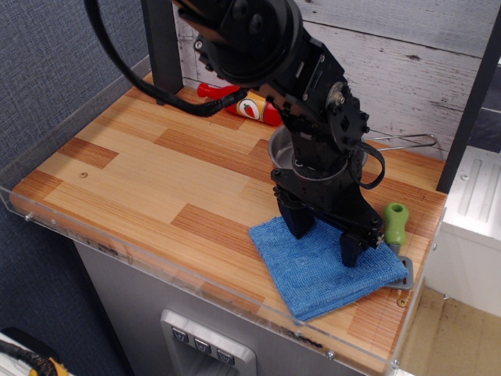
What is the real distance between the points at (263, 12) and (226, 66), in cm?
3.0
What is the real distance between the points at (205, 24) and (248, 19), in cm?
1.9
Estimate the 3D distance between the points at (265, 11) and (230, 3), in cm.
2.2
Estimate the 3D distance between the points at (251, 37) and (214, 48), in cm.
2.7
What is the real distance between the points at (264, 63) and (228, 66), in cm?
1.7
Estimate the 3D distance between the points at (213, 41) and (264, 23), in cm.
2.6
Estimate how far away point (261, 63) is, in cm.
21.4
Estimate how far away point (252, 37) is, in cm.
20.4
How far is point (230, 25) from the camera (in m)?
0.191
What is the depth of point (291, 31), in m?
0.213
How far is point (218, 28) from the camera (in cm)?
18.7
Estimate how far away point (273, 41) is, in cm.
21.0
